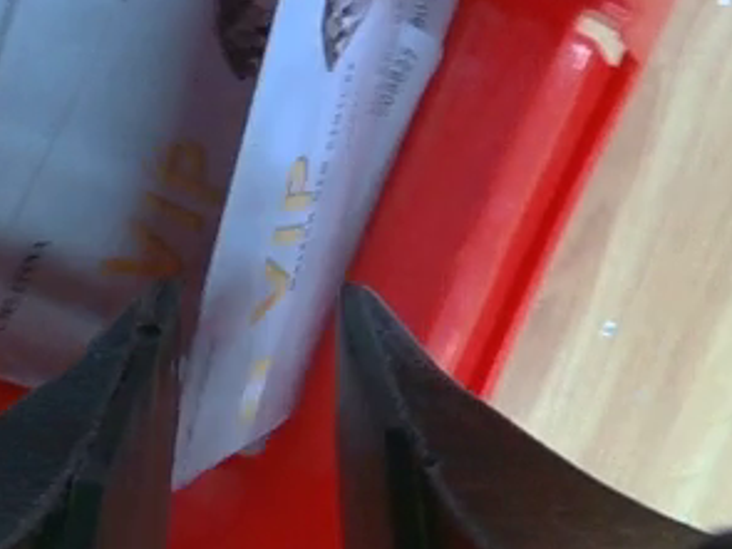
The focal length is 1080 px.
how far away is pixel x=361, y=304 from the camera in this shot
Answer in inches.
Pixel x=361, y=304 sits about 5.4 in away.
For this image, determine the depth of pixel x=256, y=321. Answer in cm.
16.7 cm or so.
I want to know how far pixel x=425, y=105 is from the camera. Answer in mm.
186 mm.
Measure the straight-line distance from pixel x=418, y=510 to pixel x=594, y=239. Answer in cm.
Close to 14.7 cm.
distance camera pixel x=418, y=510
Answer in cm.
Roughly 8.1 cm.
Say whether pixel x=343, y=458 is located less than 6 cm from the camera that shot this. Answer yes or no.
no
